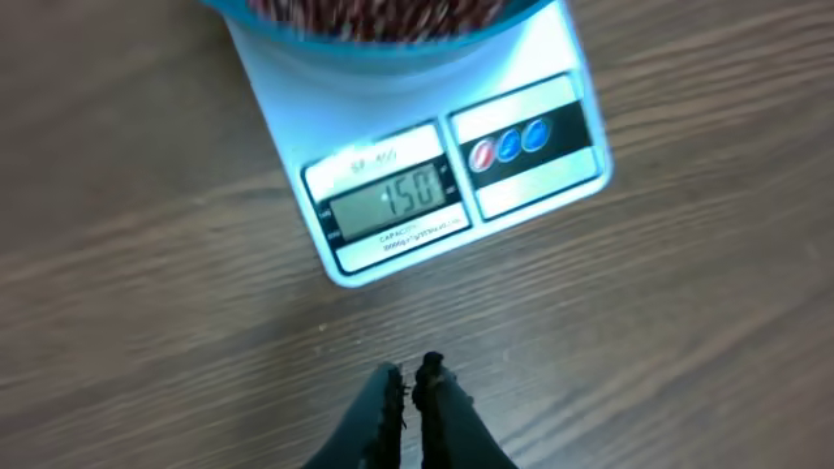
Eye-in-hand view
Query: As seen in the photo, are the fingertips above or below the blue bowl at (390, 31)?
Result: The fingertips appear below the blue bowl at (390, 31) in the photo.
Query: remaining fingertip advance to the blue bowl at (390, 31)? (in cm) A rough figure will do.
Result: Something like 11 centimeters.
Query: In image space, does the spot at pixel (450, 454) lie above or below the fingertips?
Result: In the frame, the spot at pixel (450, 454) is below the fingertips.
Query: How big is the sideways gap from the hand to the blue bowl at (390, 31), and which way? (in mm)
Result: My estimate is 10 millimeters left.
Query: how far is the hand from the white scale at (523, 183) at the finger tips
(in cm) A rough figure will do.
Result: 14 centimeters in a straight line.
